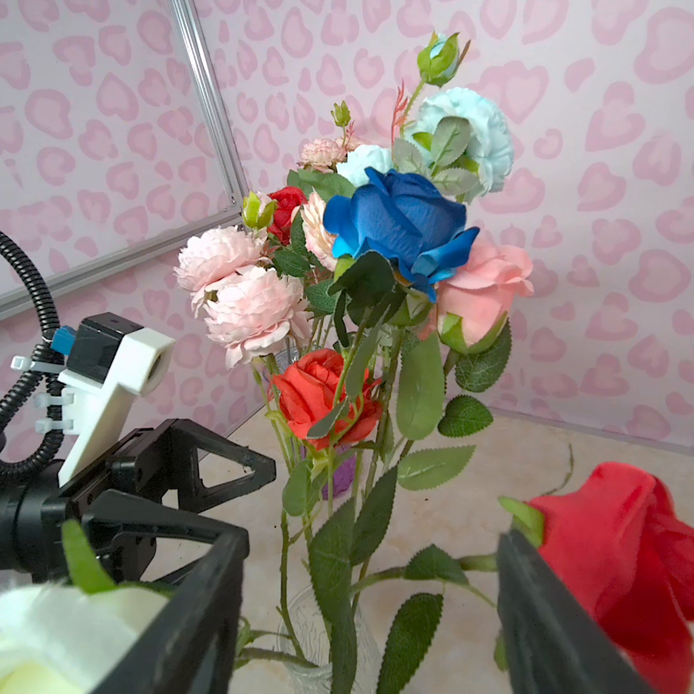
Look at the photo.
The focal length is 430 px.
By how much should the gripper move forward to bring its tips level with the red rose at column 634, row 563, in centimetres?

In the gripper's forward direction, the gap from the tips to the red rose at column 634, row 563 measures 1.6 cm.

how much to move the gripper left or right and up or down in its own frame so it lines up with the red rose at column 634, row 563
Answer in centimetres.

The alignment correction needed for the red rose at column 634, row 563 in gripper coordinates is 7.6 cm right and 2.6 cm down.

